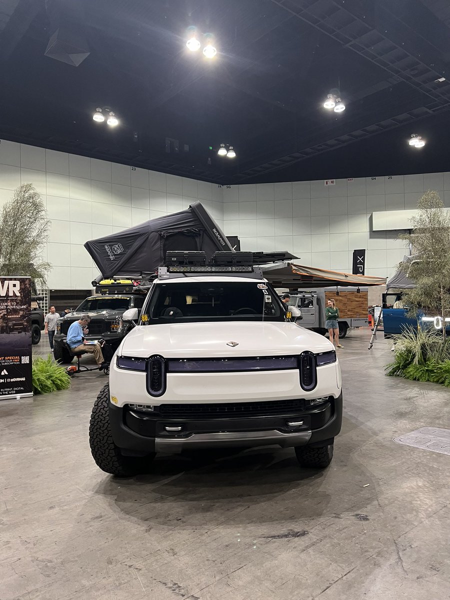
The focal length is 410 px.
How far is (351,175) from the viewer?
29.4 metres

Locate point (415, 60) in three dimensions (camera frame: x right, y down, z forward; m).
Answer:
(7.28, -9.13, 15.79)

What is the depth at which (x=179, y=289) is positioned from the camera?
14.2 ft

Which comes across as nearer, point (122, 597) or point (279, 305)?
point (122, 597)

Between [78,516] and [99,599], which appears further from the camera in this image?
[78,516]

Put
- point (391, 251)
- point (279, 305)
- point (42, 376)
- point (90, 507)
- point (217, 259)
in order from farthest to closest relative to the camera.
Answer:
1. point (391, 251)
2. point (42, 376)
3. point (217, 259)
4. point (279, 305)
5. point (90, 507)

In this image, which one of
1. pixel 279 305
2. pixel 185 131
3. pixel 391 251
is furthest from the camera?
pixel 391 251

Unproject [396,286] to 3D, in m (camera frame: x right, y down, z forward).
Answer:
(5.14, -0.40, 12.38)

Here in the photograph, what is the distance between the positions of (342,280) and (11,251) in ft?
36.2

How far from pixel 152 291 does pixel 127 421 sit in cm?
169

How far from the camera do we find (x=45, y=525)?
9.05 ft

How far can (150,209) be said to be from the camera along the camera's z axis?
28.0 m

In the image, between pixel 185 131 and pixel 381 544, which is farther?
pixel 185 131

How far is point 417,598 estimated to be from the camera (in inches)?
77.4

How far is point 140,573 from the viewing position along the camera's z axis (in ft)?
7.24

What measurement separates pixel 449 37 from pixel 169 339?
1637cm

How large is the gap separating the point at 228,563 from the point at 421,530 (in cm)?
125

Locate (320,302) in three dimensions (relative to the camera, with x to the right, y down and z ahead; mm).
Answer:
(3754, 89, 16297)

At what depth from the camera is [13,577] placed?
220cm

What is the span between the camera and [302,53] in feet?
49.1

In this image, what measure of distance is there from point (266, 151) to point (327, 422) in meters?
24.7

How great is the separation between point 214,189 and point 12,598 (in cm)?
3051

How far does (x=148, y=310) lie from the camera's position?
4.16 meters
